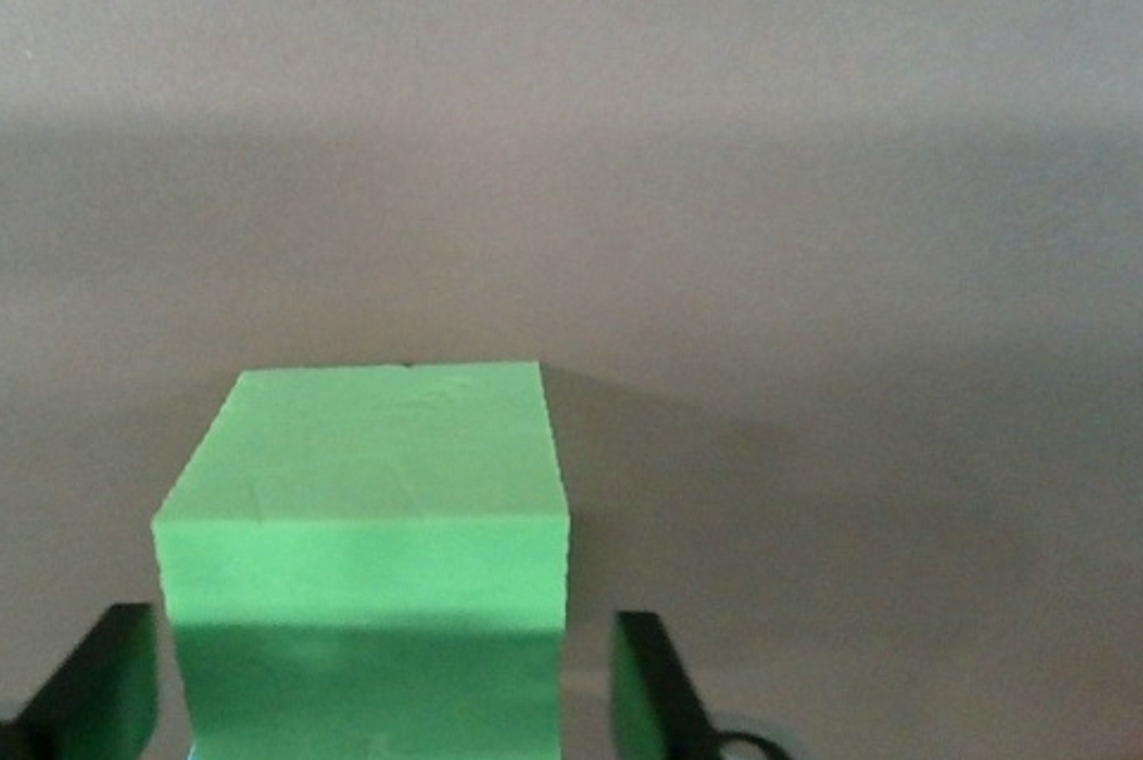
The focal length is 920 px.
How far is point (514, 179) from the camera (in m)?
0.17
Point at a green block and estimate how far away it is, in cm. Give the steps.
Position in the image: (364, 523)
Edge pixels: (166, 606), (563, 597)
Span in pixels = √((563 − 166)² + (606 − 597)²) = 397 px
Physical span ≈ 5.5 cm
Depth = focal length × physical span ÷ span in pixels = 920 × 5.5 ÷ 397 = 12.7 cm
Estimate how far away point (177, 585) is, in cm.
12.6
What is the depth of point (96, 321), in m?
0.18
